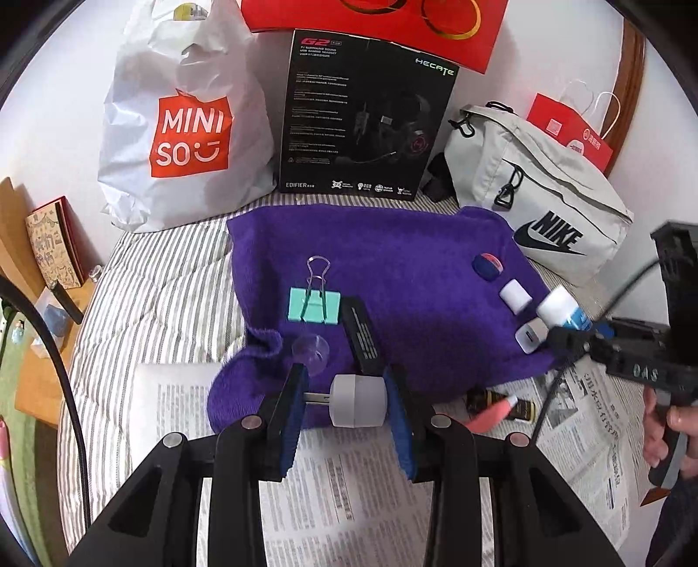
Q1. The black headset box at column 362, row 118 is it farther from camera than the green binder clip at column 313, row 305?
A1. yes

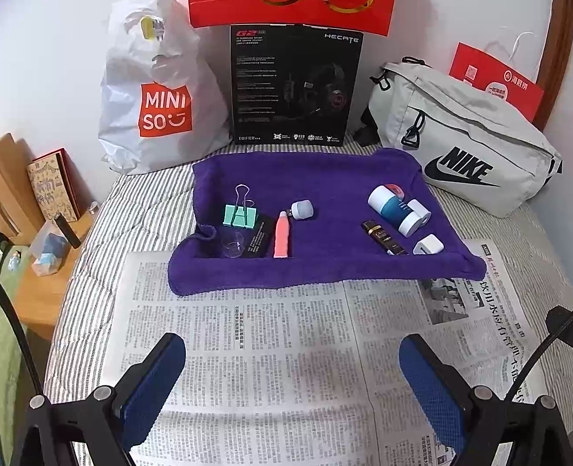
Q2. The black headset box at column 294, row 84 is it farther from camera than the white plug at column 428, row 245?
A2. yes

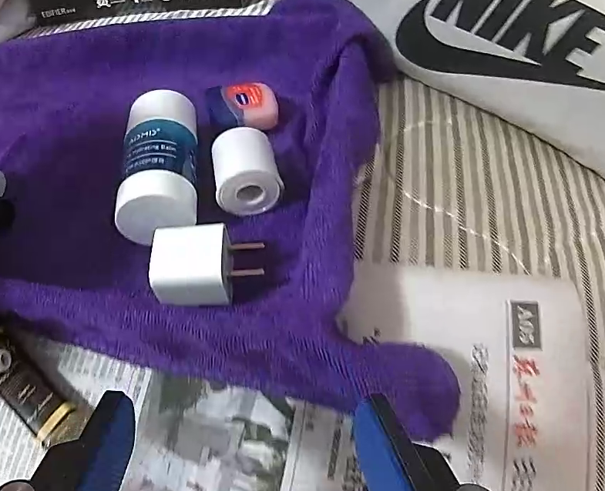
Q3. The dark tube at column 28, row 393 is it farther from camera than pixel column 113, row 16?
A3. no

